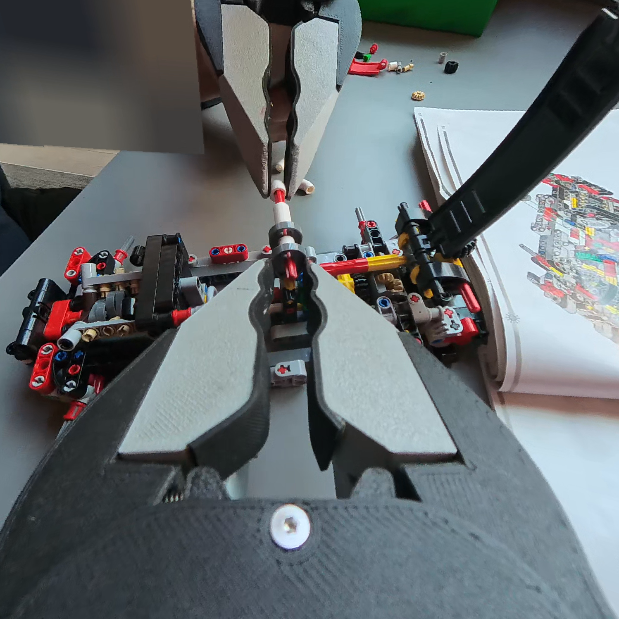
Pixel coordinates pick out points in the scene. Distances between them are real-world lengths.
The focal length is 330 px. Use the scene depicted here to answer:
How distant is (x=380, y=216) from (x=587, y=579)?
0.729 feet

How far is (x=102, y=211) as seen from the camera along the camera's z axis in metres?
0.246

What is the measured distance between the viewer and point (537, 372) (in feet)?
0.529

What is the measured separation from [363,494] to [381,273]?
0.141 meters

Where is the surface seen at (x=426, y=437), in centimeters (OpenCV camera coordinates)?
(2.3, 2.6, 7.0)

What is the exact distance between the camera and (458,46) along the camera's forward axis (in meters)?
0.402

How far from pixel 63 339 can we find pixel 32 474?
0.065 m

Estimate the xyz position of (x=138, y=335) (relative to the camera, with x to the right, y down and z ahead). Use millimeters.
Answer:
(-82, 12, 152)

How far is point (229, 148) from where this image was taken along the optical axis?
29.1cm

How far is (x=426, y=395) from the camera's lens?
0.079 metres

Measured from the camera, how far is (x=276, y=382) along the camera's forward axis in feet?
0.556

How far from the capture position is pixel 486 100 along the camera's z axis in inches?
13.18

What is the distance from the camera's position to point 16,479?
14.9 centimetres

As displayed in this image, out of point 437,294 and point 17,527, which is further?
point 437,294

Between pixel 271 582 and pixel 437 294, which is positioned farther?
pixel 437 294

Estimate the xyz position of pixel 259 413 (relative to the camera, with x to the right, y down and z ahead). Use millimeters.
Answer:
(-12, 24, 77)

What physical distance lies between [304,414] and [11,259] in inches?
12.46

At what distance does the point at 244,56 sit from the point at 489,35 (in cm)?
41.9

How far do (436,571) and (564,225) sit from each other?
0.789ft

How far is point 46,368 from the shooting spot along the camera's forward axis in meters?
0.149
